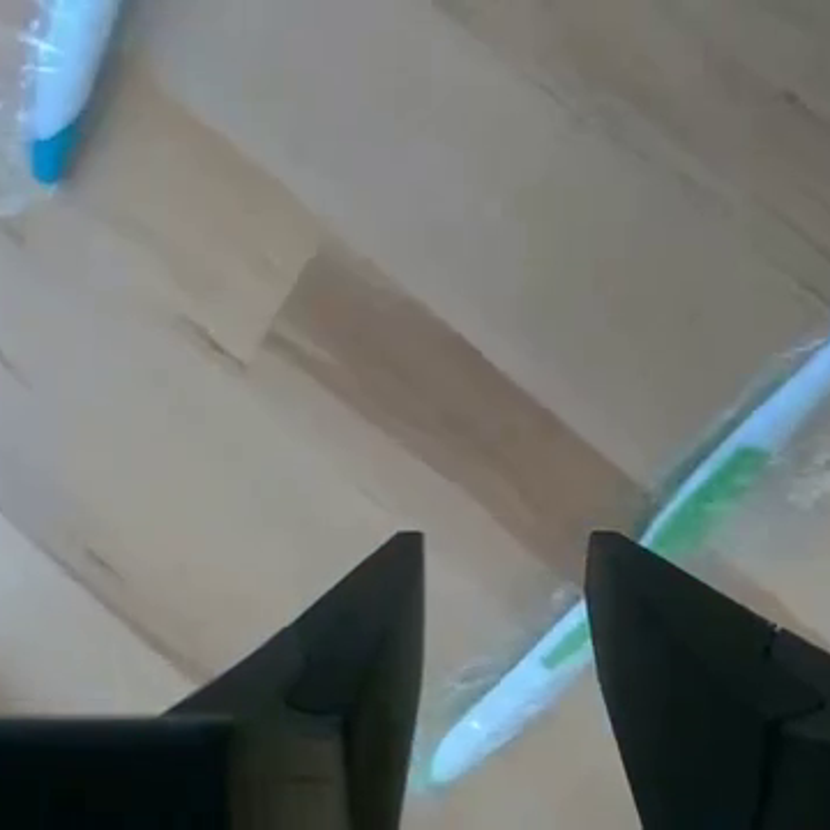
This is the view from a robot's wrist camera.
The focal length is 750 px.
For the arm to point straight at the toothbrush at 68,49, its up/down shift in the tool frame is 75 millimetres up.
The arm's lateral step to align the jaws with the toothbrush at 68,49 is 88 millimetres left.
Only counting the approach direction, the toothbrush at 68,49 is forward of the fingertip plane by 69 millimetres.
